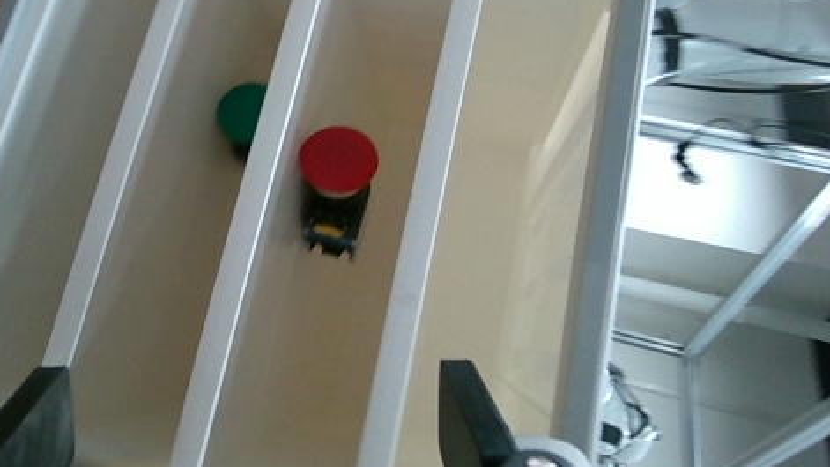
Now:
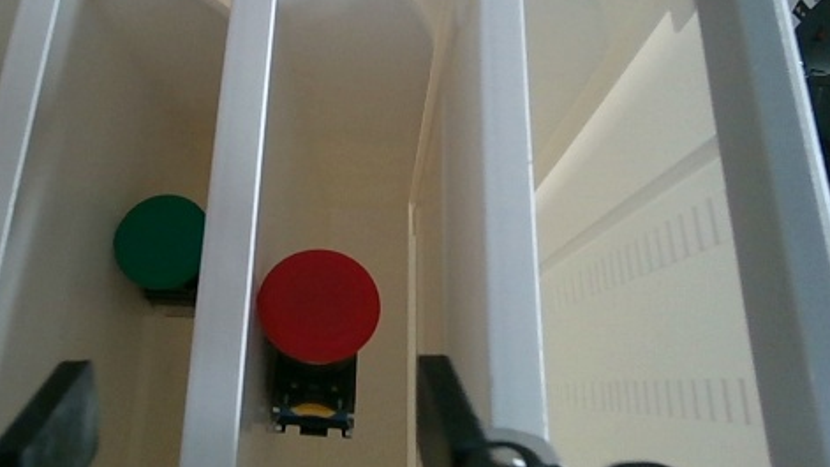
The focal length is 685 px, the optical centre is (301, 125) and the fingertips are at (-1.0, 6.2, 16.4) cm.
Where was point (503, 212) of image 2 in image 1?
[436, 126]
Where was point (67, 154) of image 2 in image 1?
[195, 44]
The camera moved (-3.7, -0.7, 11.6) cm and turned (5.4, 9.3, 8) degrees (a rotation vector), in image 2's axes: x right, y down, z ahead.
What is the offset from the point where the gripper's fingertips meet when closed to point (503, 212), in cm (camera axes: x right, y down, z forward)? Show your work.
In image 1: (436, 126)
Lens distortion: small
Corrected for the turn = (436, 126) rotated by (-5.4, -9.3, -8) degrees = (327, 179)
Parallax in x = 327 - 503 = -176 px
Pixels from centre = 327 - 301 = 26 px
Depth = (focal length · move right - pixels from centre · move ahead) / parallax = (685 · (-3.7) - 26 · 11.6) / (-176) = (-2534.5 - 301.6) / (-176) = -2836.1 / (-176) = 16.1 cm
Right of the camera = (x - centre x) · depth / focal length = (503 - 301) · 16.1 / 685 = 4.7 cm
Down from the camera = (y - centre y) · depth / focal length = (212 - 125) · 16.1 / 685 = 2.0 cm
From the fingertips = (right, down, depth) - fingertips = (4.7, 2.0, 16.1) - (-1.0, 6.2, 16.4) = (5.7, -4.2, -0.3) cm
If I closed now, would that point be between the fingertips? no
